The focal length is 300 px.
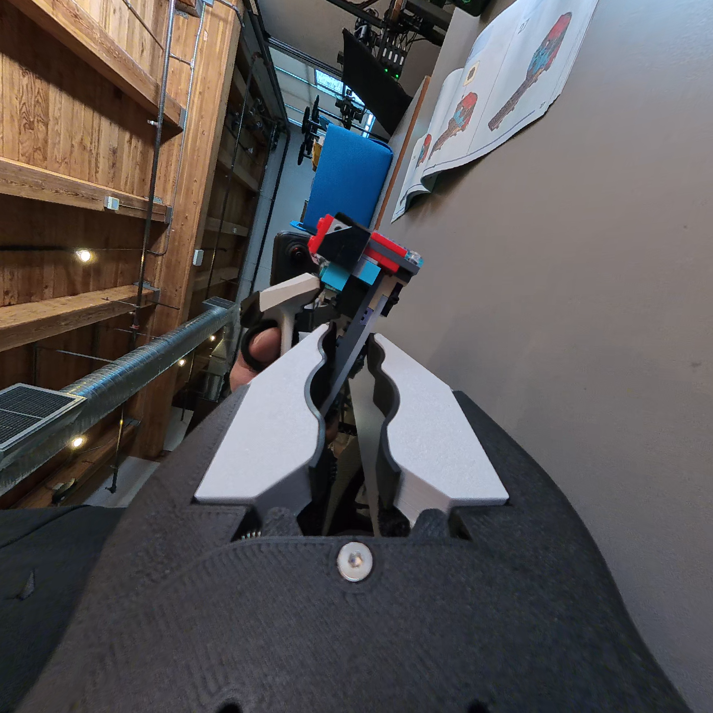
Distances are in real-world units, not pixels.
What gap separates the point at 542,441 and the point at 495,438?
0.155ft

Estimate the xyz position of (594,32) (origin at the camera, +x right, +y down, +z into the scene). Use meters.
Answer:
(0.120, -0.163, 0.151)

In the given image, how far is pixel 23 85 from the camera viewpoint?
2.301 m

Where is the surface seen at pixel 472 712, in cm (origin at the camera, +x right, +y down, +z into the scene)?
(1.6, 4.8, 4.1)

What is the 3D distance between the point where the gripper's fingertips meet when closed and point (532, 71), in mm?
216

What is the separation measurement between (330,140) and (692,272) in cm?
131.2

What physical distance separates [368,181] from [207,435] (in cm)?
132.3

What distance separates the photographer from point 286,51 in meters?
2.903

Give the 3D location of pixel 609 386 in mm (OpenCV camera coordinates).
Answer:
(80, 10, 94)

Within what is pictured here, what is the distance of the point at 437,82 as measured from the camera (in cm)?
50.6

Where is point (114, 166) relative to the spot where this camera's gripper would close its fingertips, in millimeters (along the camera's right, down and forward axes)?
(-2738, -2140, 3234)

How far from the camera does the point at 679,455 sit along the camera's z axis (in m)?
0.074

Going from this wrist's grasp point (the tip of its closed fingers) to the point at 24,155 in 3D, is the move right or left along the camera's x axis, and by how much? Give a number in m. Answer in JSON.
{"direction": "left", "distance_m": 2.723}

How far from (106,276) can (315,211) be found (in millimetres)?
3990

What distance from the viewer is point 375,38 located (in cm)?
242.6

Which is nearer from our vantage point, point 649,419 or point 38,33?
point 649,419

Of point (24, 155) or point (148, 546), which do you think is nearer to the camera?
point (148, 546)

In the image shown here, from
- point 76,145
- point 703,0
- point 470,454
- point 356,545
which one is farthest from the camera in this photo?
point 76,145

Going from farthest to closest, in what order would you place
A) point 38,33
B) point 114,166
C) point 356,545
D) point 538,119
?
1. point 114,166
2. point 38,33
3. point 538,119
4. point 356,545

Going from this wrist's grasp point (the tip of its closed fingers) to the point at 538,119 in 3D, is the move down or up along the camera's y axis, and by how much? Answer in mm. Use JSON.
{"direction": "up", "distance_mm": 127}

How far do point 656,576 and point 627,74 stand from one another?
0.594 feet

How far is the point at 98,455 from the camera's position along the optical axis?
13.236 ft

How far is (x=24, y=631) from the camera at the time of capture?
0.617 ft

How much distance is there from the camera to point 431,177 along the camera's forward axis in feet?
1.114

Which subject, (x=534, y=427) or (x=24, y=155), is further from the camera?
(x=24, y=155)

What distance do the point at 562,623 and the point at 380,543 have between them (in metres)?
0.028

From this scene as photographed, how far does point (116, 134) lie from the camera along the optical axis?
3285 mm
